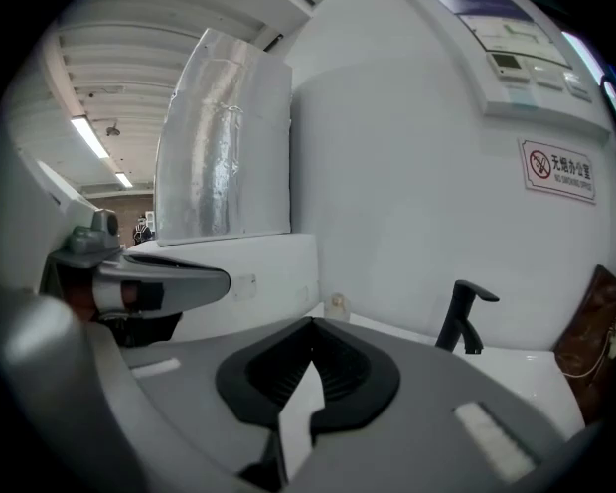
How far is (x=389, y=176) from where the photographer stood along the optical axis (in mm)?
314

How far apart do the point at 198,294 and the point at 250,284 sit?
230 millimetres

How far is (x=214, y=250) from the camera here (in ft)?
0.86

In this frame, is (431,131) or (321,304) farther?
(321,304)

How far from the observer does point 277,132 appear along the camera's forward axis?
0.39 metres

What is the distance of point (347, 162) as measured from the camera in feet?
1.25

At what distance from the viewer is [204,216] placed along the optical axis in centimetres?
28.3

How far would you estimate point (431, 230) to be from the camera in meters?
0.27

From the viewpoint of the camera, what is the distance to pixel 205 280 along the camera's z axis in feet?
0.33

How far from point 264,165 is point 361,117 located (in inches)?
11.94

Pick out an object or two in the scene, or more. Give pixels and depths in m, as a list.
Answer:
- bottle [338,305]: 0.332 m

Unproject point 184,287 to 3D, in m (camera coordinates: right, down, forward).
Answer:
(-0.086, 0.029, 0.086)

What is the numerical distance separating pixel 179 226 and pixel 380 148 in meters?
0.49

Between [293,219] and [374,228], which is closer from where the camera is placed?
[374,228]

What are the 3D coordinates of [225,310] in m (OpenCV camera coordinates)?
(-0.171, 0.131, 0.274)

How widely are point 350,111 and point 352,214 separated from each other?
31.4 centimetres

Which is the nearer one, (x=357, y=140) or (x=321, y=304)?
(x=357, y=140)

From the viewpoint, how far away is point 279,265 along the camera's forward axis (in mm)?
374
